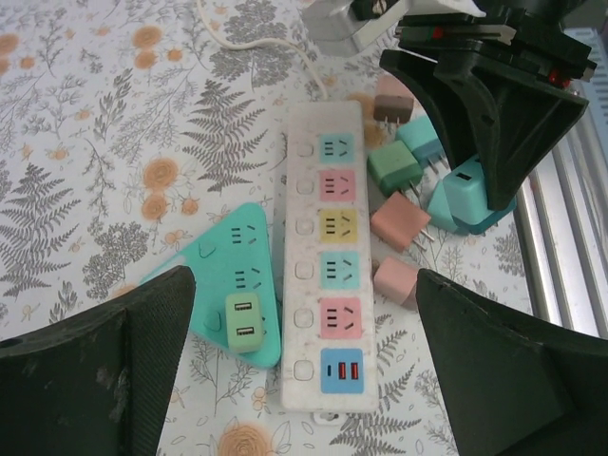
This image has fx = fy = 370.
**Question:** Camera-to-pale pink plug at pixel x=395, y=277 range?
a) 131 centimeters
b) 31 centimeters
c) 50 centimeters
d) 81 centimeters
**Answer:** b

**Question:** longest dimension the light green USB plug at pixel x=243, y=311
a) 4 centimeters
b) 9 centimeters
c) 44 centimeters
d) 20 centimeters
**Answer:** a

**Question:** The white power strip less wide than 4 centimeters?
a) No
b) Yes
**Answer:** a

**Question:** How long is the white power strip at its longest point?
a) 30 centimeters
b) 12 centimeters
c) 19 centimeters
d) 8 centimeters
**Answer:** a

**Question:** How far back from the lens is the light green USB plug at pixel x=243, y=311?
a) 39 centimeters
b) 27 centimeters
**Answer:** b

